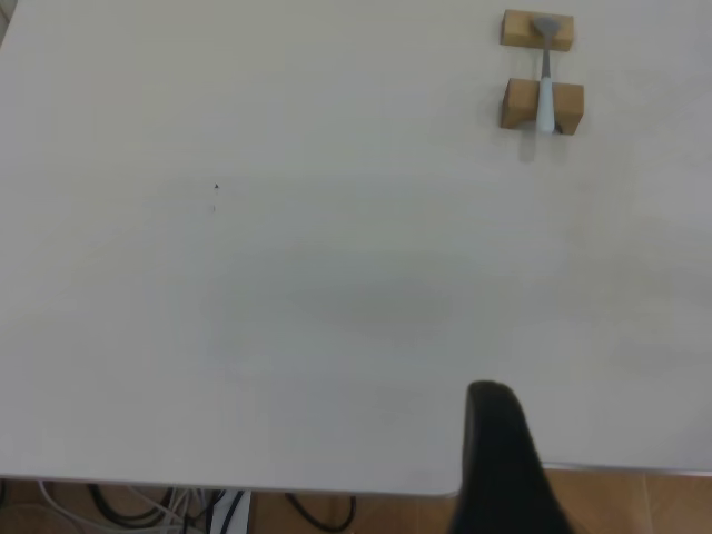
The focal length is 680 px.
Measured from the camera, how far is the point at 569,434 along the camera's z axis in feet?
1.554

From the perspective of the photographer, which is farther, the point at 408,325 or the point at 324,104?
the point at 324,104

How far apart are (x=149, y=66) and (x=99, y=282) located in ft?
0.696

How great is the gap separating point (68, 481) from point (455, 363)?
11.03 inches

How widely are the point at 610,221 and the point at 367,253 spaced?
195 mm

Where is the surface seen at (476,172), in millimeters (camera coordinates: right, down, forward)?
(94, -85, 565)

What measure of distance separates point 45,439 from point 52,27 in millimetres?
383

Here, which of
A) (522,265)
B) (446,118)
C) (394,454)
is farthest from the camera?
(446,118)

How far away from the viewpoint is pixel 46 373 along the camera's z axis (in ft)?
1.616

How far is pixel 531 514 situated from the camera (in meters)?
0.083

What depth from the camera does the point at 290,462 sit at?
466 millimetres

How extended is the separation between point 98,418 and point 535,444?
0.303 m

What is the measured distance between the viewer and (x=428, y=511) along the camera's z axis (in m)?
1.374

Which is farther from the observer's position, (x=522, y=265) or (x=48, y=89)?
(x=48, y=89)

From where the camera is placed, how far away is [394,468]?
464 mm

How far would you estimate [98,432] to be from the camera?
0.475 m

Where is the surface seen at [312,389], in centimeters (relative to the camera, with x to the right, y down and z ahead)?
(-3.7, 8.2, 48.7)

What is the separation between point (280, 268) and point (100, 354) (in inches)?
5.68

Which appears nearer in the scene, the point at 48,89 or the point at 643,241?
the point at 643,241

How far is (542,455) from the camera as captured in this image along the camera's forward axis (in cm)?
46.8

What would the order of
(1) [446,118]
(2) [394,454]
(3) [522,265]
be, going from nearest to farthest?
(2) [394,454]
(3) [522,265]
(1) [446,118]

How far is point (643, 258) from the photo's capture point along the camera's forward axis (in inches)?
20.90

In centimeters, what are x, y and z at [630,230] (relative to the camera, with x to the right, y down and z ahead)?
(21.0, -3.5, 54.2)
